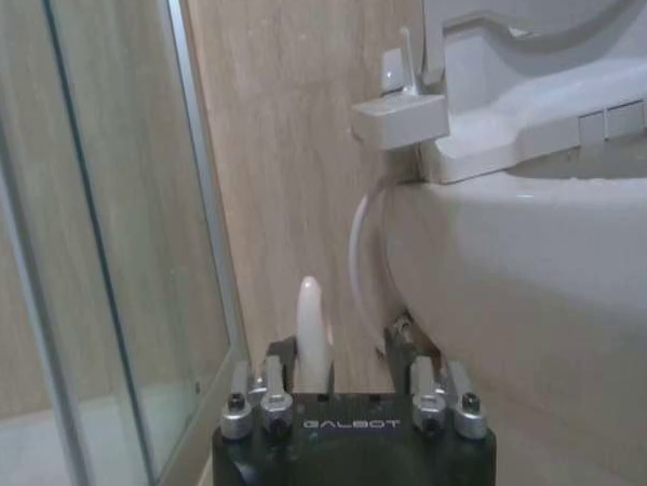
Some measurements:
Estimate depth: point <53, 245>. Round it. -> roughly 15 inches
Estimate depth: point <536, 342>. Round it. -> roughly 10 inches
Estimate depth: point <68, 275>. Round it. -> roughly 16 inches
